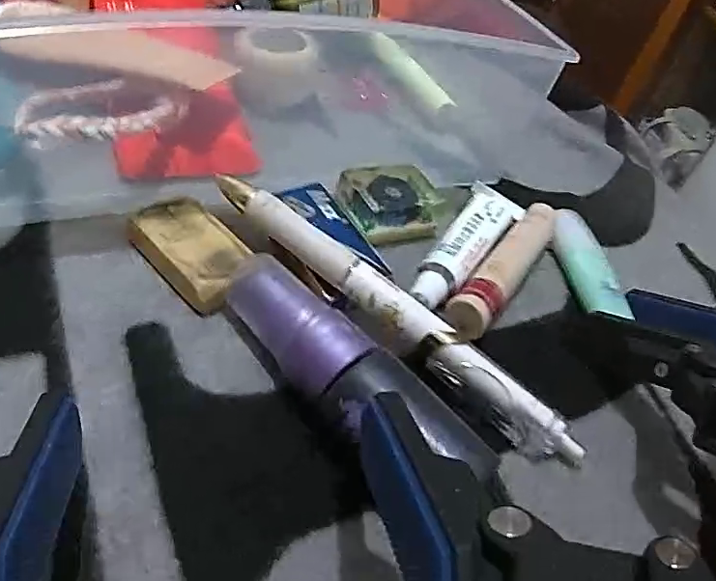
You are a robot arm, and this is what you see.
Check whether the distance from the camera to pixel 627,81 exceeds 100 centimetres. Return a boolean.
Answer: True
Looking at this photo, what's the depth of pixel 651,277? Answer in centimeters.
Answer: Roughly 27.1 centimetres.
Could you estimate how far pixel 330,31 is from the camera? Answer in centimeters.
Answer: Estimated at 16.3 centimetres.
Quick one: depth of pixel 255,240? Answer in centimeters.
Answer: It's about 19.5 centimetres away.
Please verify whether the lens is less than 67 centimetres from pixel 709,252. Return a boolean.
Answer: True
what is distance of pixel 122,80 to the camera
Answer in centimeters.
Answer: It's 14.5 centimetres away.
